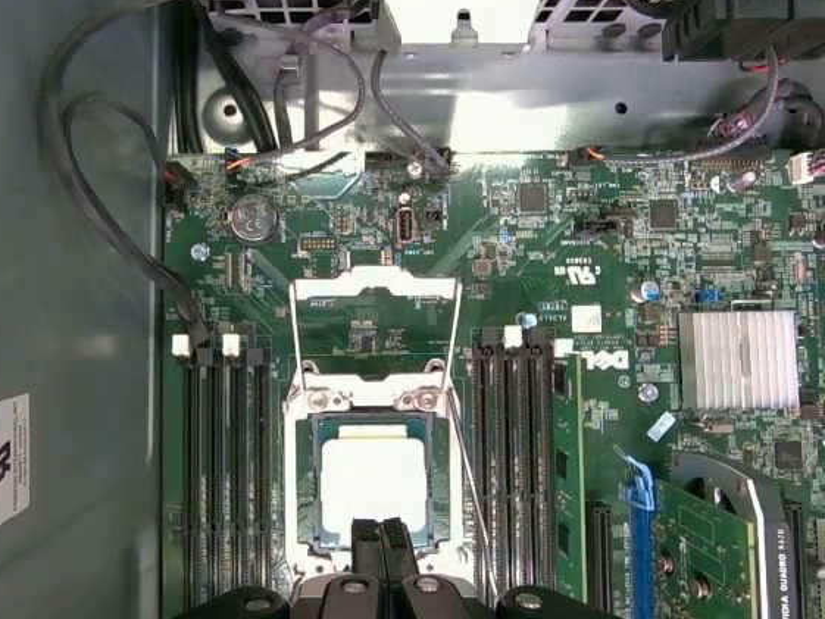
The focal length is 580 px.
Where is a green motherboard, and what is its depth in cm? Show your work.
Location: (630, 355)
Opposite edges: (492, 155), (492, 599)
Apparent span = 599 - 155 = 444 px
Physical span ≈ 19.1 cm
Depth = focal length * physical span / apparent span = 580 * 19.1 / 444 = 25.0 cm
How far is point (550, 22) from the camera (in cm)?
26.4
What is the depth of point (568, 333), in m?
0.252
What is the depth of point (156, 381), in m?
0.246
